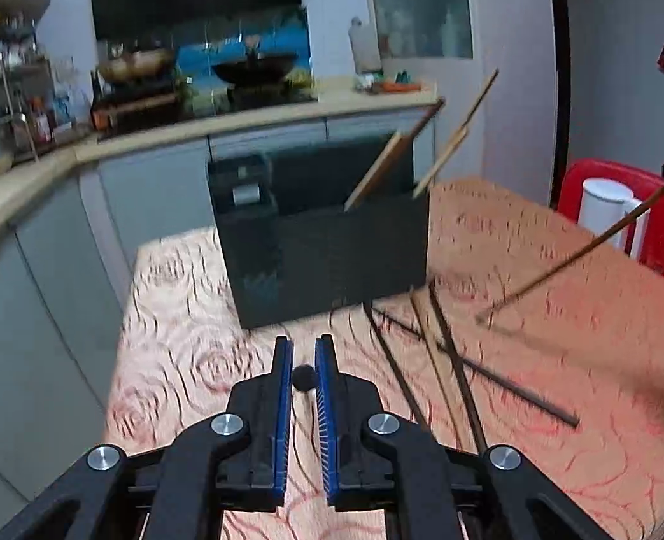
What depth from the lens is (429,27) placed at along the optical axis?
1.110 meters

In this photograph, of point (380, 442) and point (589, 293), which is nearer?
point (380, 442)

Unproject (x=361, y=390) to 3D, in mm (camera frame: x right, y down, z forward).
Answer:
(8, 31, 98)

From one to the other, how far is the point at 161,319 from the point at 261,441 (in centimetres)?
38.1

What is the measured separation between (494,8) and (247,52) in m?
0.772

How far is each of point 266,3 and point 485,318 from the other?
1467 millimetres

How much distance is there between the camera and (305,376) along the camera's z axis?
322 millimetres

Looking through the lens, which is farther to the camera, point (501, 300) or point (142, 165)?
point (142, 165)

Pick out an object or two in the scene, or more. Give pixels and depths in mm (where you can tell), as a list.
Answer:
- dark wooden chopstick (302, 376)
- rose-patterned orange tablecloth (584, 340): 328 mm

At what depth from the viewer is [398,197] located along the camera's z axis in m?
0.367

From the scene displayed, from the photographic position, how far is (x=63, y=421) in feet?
2.284

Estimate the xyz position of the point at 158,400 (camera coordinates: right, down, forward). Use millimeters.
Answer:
(-151, 117, 311)

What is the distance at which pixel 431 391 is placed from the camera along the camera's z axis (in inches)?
12.07

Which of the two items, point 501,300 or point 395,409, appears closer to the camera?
point 395,409

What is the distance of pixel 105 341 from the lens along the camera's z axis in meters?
1.069

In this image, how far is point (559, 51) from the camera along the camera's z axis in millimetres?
1785

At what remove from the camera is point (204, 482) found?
61mm

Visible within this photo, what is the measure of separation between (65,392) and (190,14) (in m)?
1.375
